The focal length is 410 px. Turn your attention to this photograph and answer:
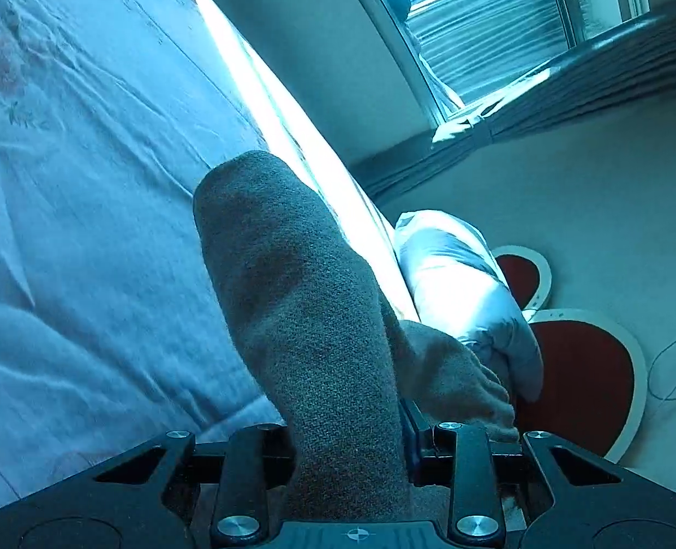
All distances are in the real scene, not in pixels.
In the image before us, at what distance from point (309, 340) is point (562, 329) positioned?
1.558 metres

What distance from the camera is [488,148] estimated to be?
71.11 inches

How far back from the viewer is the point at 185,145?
35.0 cm

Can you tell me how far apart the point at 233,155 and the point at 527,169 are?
1878mm

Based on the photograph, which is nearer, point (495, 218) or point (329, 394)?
point (329, 394)

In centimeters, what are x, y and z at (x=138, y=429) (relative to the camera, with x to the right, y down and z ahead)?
(-9.3, 6.9, 16.2)

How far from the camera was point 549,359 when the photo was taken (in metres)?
1.355

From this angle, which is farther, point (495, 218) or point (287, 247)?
point (495, 218)

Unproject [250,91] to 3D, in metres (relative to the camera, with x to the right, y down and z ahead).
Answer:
(-0.158, -0.328, 0.670)

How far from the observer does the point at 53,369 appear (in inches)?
5.37

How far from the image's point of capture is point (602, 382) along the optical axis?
119.4 cm

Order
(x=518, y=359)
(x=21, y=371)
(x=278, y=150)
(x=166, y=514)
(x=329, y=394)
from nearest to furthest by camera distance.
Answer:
(x=166, y=514), (x=329, y=394), (x=21, y=371), (x=278, y=150), (x=518, y=359)

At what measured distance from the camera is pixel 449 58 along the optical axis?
1794mm

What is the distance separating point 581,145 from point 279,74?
156.0 centimetres

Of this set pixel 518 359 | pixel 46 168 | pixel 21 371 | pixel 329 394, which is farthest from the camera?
pixel 518 359

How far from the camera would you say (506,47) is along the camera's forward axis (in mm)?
1686

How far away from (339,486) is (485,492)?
0.038 meters

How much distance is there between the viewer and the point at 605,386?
1.183 meters

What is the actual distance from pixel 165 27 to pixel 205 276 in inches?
15.68

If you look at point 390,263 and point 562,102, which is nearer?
point 390,263

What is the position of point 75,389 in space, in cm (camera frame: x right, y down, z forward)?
(-11.2, 4.5, 14.2)

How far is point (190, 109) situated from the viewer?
1.309ft

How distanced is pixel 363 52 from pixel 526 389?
4.601ft
